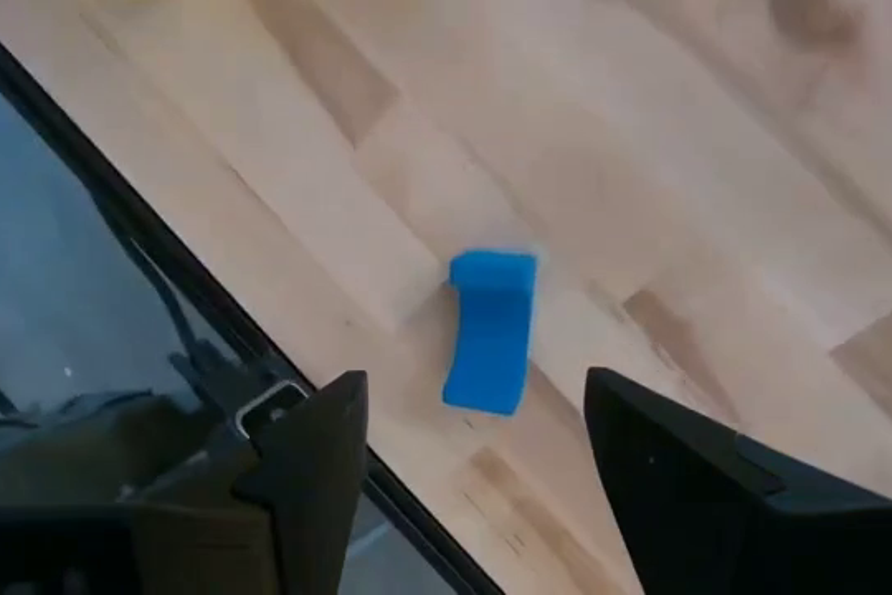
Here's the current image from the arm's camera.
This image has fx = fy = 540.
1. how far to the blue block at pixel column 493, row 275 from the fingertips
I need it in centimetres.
11 centimetres
